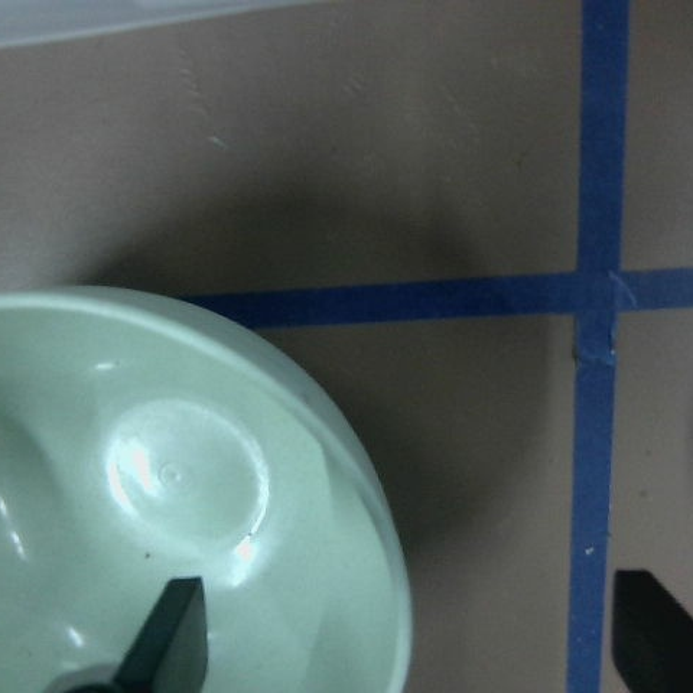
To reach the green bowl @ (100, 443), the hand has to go left.
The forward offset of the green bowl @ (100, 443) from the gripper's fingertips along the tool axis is 2.9 cm.
